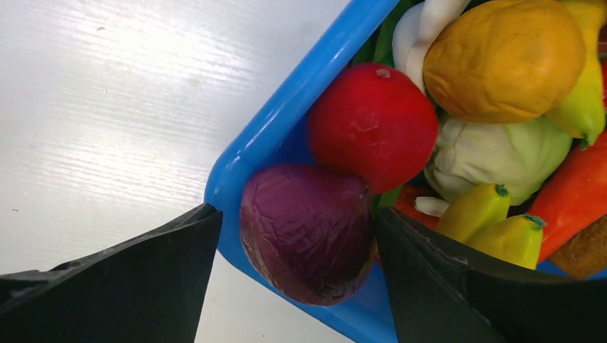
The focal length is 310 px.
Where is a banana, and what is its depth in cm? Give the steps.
Location: (477, 210)
Opposite edges: (462, 194), (481, 227)
Apparent size = √((481 - 462)² + (227 - 194)²) = 38 px
Actual size ≈ 2.3 cm
Depth = focal length · actual size / apparent size = 310 · 2.3 / 38 = 18.8 cm
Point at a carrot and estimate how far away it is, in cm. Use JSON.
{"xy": [570, 204], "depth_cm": 19.3}
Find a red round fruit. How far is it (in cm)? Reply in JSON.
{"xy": [371, 116], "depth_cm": 15.3}
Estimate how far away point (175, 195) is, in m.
0.273
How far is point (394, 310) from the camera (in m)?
0.116
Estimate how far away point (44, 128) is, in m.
0.243
